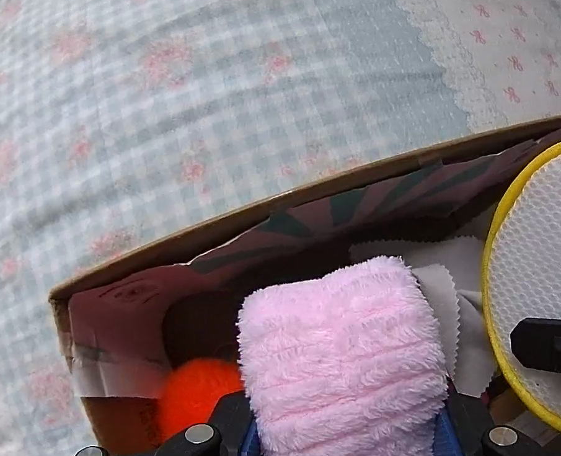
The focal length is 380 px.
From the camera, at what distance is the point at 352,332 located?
0.085m

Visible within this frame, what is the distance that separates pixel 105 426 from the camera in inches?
5.39

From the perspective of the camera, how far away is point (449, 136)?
25.7cm

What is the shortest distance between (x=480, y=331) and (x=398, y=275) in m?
0.115

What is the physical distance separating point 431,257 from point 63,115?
0.976 ft

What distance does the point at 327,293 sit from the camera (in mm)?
95

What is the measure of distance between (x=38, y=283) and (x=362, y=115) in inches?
10.70

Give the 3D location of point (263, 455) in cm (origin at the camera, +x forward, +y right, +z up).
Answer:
(8.1, -0.6, -5.4)

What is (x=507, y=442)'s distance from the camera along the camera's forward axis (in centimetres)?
6.2

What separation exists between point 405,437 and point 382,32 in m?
0.292

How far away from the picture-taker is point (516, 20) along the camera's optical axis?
274 mm

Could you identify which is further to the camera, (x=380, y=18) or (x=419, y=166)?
(x=380, y=18)

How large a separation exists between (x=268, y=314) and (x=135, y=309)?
0.128 m

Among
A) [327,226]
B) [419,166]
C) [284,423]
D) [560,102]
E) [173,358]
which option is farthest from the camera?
[560,102]

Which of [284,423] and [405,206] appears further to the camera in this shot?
[405,206]

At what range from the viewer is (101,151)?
264 millimetres

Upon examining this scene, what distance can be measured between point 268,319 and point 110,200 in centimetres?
20.7

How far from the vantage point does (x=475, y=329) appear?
0.174 metres

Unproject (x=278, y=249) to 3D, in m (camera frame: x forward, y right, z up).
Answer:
(0.202, -0.001, -0.011)

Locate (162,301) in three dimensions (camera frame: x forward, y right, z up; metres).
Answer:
(0.212, -0.069, -0.040)

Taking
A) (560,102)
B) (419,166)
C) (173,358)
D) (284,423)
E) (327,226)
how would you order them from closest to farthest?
1. (284,423)
2. (419,166)
3. (327,226)
4. (173,358)
5. (560,102)

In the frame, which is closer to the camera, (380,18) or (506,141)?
(506,141)

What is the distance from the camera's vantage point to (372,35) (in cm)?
27.3
